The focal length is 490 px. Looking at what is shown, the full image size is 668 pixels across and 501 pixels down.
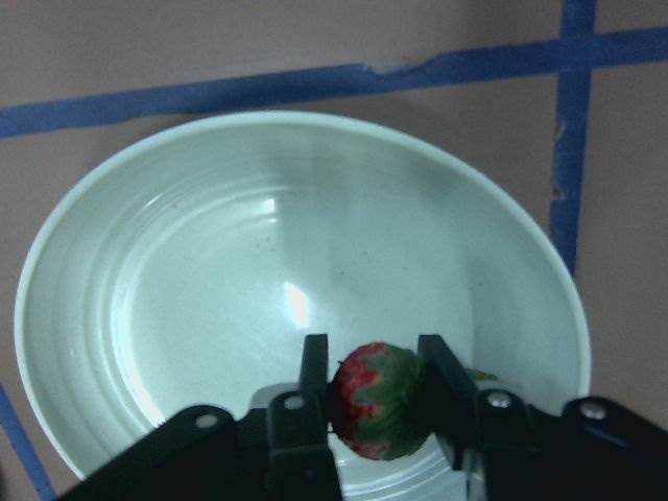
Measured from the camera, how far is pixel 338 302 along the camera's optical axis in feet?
0.586

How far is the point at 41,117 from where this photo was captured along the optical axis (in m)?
0.163

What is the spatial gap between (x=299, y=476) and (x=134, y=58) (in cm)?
13.5

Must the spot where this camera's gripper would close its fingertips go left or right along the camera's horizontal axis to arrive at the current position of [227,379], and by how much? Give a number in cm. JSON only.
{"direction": "left", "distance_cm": 5.8}

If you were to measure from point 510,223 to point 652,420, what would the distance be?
12.3 centimetres

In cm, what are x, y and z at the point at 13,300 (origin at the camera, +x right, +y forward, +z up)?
(-13.2, 19.5, -2.1)

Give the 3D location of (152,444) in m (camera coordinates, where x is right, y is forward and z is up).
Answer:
(-0.040, 0.103, -0.041)

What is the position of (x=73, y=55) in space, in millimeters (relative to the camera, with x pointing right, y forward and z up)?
(-86, 155, 61)

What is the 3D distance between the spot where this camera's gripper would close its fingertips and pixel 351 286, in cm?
3.1

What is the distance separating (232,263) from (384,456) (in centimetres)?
8.4

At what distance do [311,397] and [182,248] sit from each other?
0.086 metres

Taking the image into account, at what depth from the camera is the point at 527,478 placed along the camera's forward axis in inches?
3.21

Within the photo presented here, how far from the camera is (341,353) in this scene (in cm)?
18.7

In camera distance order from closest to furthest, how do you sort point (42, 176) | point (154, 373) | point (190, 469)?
point (190, 469), point (42, 176), point (154, 373)

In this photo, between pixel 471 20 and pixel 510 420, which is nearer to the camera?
pixel 510 420

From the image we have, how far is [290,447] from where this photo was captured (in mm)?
92

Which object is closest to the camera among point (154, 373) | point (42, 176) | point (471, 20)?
point (471, 20)

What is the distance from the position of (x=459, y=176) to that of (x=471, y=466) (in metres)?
0.079

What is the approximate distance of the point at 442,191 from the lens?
0.149 metres

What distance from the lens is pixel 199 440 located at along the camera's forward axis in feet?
0.323

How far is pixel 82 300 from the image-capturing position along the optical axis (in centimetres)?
17.5

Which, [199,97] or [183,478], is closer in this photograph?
[183,478]

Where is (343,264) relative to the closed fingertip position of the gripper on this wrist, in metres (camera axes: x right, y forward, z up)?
(-0.011, 0.013, 0.033)

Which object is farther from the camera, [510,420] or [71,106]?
[71,106]

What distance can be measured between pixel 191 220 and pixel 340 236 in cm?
5.1

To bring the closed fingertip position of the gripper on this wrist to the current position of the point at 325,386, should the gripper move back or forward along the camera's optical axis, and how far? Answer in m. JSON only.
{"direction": "back", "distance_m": 0.040}

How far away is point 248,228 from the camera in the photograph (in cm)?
16.8
